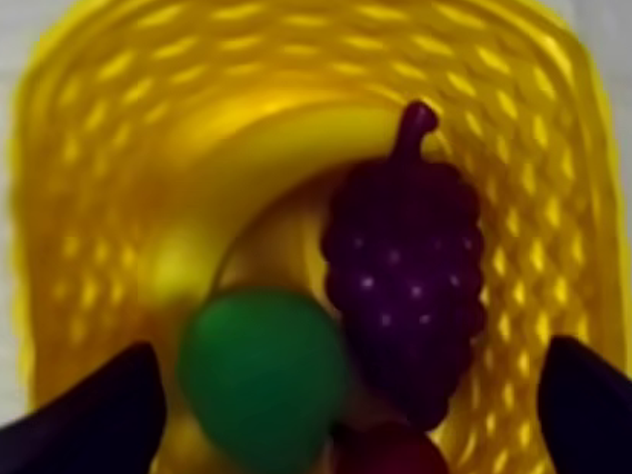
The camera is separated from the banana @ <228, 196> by 22.6 centimetres.
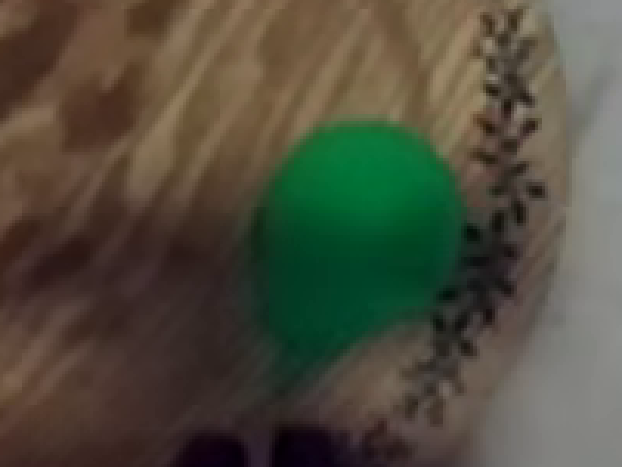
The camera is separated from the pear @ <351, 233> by 36.0 centimetres.
